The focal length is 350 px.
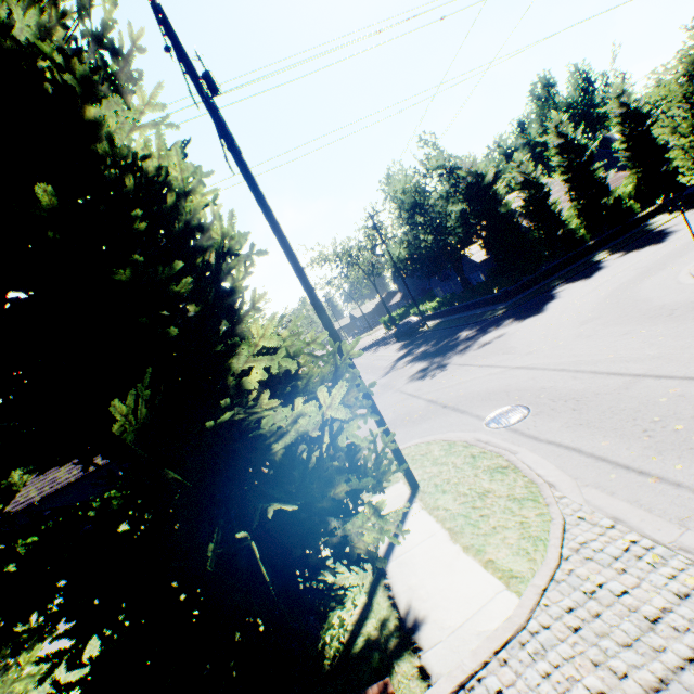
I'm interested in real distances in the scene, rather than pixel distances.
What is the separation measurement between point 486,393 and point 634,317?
198 inches

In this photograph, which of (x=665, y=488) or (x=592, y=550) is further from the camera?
(x=665, y=488)

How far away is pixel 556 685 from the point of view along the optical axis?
324 cm

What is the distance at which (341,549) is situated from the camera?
4027mm

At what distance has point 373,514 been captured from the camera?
3.82 m

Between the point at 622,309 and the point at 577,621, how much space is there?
1140 cm

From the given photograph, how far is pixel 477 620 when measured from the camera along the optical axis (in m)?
4.16

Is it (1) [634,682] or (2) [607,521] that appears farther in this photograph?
(2) [607,521]

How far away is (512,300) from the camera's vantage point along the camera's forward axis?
23.7 meters

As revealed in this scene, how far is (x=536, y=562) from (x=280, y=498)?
353 cm

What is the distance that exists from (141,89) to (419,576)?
762 centimetres

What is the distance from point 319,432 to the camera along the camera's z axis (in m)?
3.64

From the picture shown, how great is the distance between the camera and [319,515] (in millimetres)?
4414

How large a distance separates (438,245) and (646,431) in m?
26.3

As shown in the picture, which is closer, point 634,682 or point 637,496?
point 634,682

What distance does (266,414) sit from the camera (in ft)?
13.1

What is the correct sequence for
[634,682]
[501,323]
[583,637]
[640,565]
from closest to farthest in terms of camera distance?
[634,682], [583,637], [640,565], [501,323]

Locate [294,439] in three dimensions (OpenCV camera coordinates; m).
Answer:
(-0.58, 1.02, 3.83)

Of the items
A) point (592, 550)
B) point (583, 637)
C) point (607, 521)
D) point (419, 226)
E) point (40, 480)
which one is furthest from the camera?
point (419, 226)

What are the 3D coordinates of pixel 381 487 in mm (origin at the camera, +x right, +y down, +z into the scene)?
(459, 1887, 4664)

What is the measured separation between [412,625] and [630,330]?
9.87 meters

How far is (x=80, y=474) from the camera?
22656 mm

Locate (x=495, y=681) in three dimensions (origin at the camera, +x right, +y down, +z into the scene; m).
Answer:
(1.51, 3.41, 3.54)
